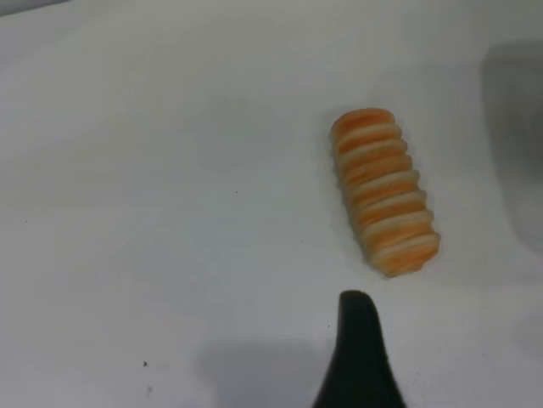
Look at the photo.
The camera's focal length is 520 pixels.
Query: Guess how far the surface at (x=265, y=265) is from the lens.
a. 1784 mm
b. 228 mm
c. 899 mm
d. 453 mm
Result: d.
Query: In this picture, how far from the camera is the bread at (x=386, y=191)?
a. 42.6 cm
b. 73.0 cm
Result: a.
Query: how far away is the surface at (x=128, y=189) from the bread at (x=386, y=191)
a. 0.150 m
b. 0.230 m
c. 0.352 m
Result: b.
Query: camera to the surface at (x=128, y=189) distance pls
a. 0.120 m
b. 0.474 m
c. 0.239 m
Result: b.
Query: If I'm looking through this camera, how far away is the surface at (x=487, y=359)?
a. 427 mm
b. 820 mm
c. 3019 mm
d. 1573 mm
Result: a.
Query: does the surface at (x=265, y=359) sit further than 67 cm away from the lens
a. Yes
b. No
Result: b.
